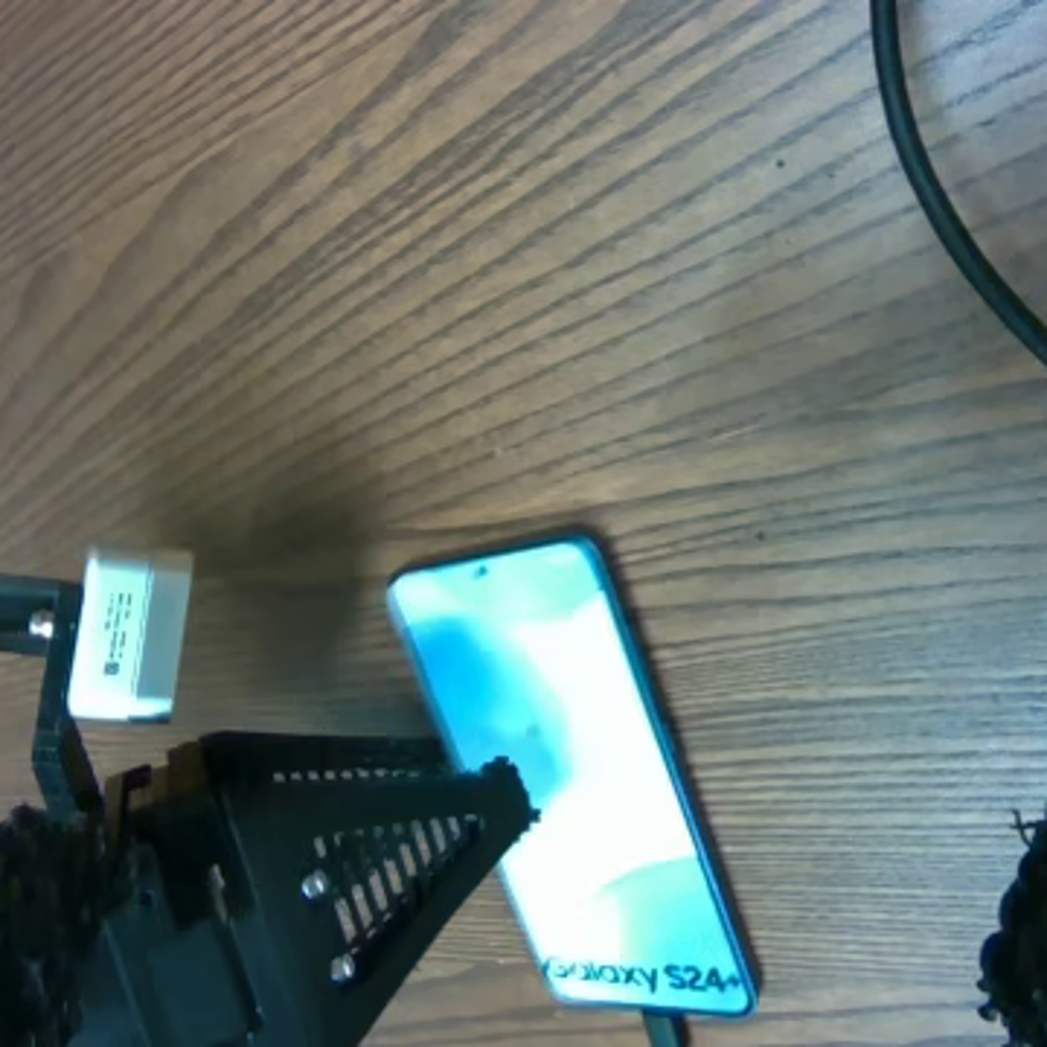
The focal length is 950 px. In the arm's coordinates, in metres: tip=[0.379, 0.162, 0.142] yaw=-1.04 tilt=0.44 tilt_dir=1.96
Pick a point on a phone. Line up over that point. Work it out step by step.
Phone: pixel (510, 620)
Spot straight below the gripper: (839, 459)
Error right in the image: about -0.085 m
Error up in the image: about -0.058 m
Image right, in the arm's axes = (cos(yaw), sin(yaw)) = (cos(-1.04), sin(-1.04)) = (0.506, -0.862)
Image up, in the arm's axes = (-sin(yaw), cos(yaw)) = (0.862, 0.506)
Move = error right * image right + error up * image up = -0.085 * (0.506, -0.862) + (-0.058) * (0.862, 0.506) = (-0.093, 0.044) m
Goal = tip + move = (0.379, 0.162) + (-0.093, 0.044) = (0.286, 0.206) m
Length of the move = sqrt((-0.093)^2 + 0.044^2) = 0.103 m
Lined up before the move (within 0.02 m)? 0.103 >= 0.02, so no
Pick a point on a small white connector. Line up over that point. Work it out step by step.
Small white connector: pixel (138, 583)
Spot straight below the gripper: (839, 459)
Error right in the image: about -0.144 m
Error up in the image: about -0.027 m
Image right, in the arm's axes = (cos(yaw), sin(yaw)) = (cos(-1.04), sin(-1.04)) = (0.506, -0.862)
Image up, in the arm's axes = (-sin(yaw), cos(yaw)) = (0.862, 0.506)
Move = error right * image right + error up * image up = -0.144 * (0.506, -0.862) + (-0.027) * (0.862, 0.506) = (-0.096, 0.110) m
Goal = tip + move = (0.379, 0.162) + (-0.096, 0.110) = (0.283, 0.272) m
Length of the move = sqrt((-0.096)^2 + 0.110^2) = 0.146 m
Lined up before the move (within 0.02 m)? 0.146 >= 0.02, so no
